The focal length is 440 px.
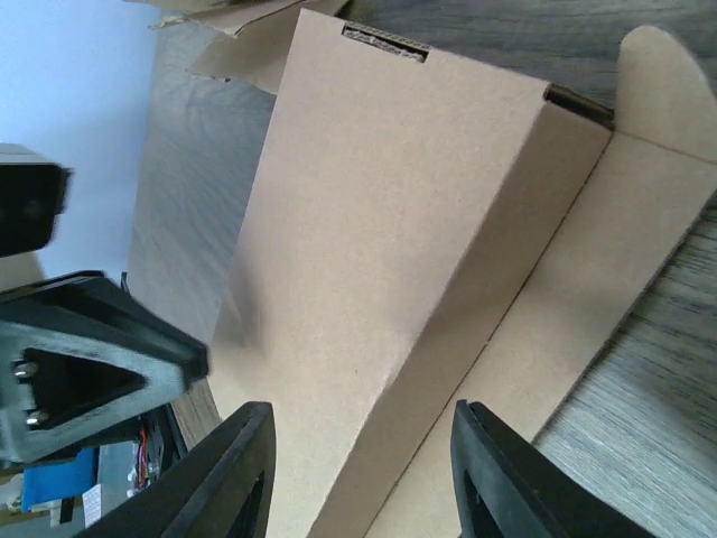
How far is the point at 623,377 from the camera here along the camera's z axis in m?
0.106

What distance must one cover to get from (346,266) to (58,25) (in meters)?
0.655

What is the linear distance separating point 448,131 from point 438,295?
4.2 centimetres

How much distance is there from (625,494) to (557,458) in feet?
0.058

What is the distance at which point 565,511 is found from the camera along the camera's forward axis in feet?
0.178

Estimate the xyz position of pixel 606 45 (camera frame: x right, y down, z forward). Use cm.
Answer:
(6.5, -5.8, 11.3)

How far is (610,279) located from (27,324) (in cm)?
20.2

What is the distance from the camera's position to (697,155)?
9.6 centimetres

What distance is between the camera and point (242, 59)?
0.807 ft

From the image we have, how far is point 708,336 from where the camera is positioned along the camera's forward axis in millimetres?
93

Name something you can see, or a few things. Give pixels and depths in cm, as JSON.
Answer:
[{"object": "raised panel", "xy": [380, 224], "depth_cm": 13.4}]

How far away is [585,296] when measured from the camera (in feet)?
0.375

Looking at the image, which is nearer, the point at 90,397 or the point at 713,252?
the point at 713,252

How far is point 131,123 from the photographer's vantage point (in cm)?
65.2

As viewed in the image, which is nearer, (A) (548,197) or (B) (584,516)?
(B) (584,516)

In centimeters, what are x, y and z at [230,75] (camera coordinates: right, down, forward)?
(-7.1, -10.9, 24.6)

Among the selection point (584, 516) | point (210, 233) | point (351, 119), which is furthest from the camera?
point (210, 233)

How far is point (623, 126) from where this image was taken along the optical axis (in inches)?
4.28
